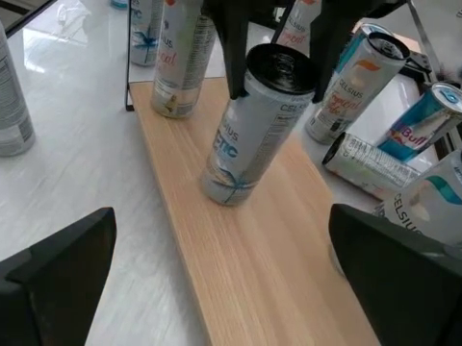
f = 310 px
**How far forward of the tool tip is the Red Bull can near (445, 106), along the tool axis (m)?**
0.268 meters forward.

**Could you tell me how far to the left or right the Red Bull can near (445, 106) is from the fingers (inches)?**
Looks like 11.2 inches to the right.

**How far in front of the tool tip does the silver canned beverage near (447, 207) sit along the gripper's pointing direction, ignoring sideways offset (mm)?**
Still 85 millimeters.

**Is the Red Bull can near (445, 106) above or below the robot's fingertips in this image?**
In the image, the Red Bull can near (445, 106) is above the robot's fingertips.

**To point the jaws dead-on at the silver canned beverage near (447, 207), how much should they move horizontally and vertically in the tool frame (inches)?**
Move the gripper 6.2 inches to the right and 1.5 inches down.

